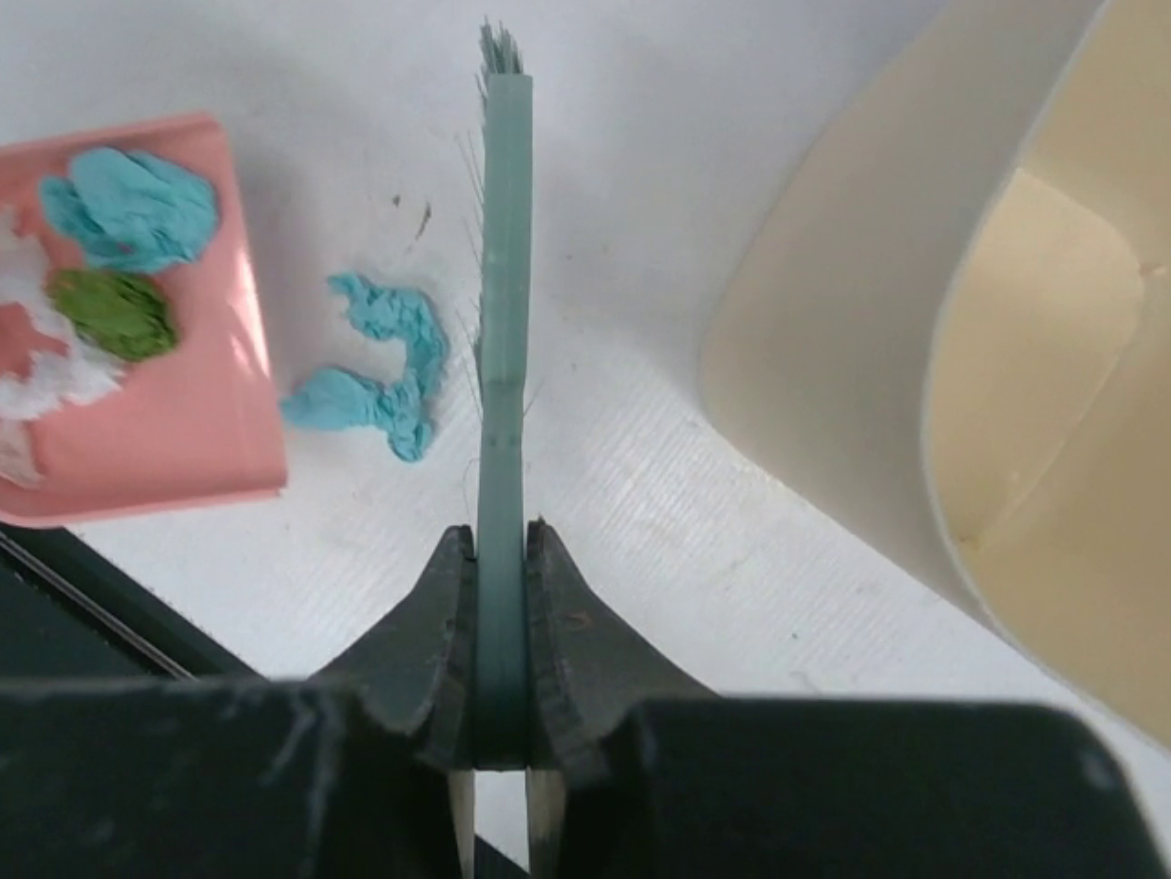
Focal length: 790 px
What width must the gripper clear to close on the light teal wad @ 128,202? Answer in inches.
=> 1.8 inches
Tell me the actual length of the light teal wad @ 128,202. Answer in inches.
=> 2.6 inches
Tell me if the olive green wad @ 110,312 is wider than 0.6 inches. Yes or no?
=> yes
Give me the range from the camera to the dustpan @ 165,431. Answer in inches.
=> 12.9 inches
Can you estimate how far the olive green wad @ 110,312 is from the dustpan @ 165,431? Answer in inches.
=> 2.1 inches
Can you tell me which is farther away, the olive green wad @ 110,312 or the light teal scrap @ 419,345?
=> the light teal scrap
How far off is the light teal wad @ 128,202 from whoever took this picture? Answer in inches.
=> 11.3 inches
